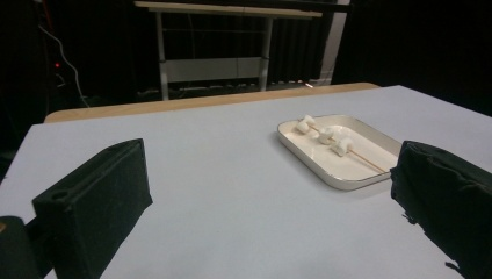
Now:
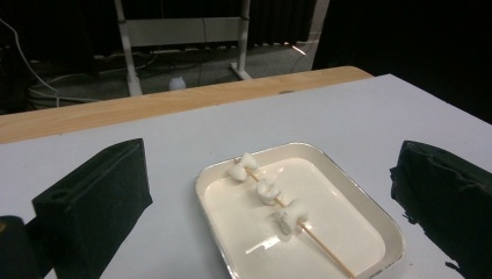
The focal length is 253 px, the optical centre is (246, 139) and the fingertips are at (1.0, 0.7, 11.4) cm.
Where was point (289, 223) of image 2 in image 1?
[342, 147]
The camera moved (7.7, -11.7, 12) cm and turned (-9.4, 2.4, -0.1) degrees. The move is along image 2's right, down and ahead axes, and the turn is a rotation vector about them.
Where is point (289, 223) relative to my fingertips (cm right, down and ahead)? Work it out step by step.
In image 1: (342, 147)
Lens distortion: small
Corrected for the turn = (342, 147) rotated by (9.4, -2.4, 0.1) degrees = (331, 106)
Shift in y = 106 - 223 = -117 px
Pixels from centre = 106 - 139 = -33 px
Depth = (focal length * move down - pixels from centre * move ahead) / shift = (253 * (-11.7) - (-33) * 12) / (-117) = (-2960.1 - (-396)) / (-117) = -2564.1 / (-117) = 21.9 cm
Right of the camera = (x - centre x) * depth / focal length = (289 - 246) * 21.9 / 253 = 3.7 cm
Down from the camera = (y - centre y) * depth / focal length = (223 - 139) * 21.9 / 253 = 7.3 cm
From the fingertips = (right, down, depth) - fingertips = (3.7, 7.3, 21.9) - (1.0, 0.7, 11.4) = (2.7, 6.6, 10.5) cm
Between the fingers? no
